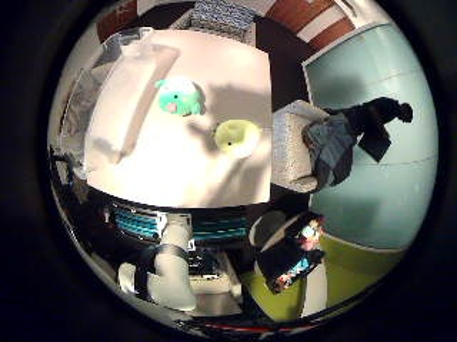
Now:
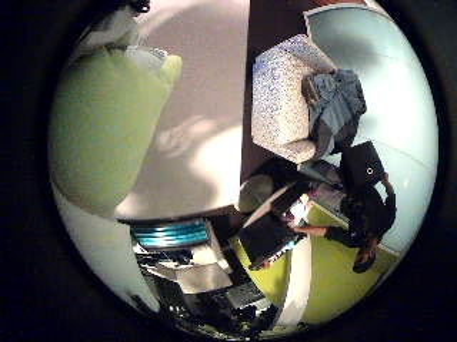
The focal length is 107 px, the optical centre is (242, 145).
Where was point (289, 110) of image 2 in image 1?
[295, 155]
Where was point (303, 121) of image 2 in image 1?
[306, 162]
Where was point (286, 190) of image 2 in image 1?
[297, 218]
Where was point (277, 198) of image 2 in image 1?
[290, 225]
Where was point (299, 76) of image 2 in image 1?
[299, 129]
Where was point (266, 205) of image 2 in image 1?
[280, 232]
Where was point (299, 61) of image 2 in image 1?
[299, 118]
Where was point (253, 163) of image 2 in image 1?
hidden
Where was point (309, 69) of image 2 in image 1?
[306, 122]
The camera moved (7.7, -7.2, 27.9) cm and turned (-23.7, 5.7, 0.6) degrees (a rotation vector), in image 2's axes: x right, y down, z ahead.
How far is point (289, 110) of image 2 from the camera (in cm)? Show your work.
In image 1: (295, 155)
Lens distortion: small
Without the rotation = (295, 155) rotated by (23.7, -5.7, -0.6) degrees = (284, 109)
Shift in x = 284 - 289 = -5 px, too small to triangulate
Estimated depth ≈ 65.2 cm
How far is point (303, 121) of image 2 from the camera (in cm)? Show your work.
In image 1: (306, 162)
Lens distortion: too large to triangulate
Estimated depth ≈ 75.9 cm
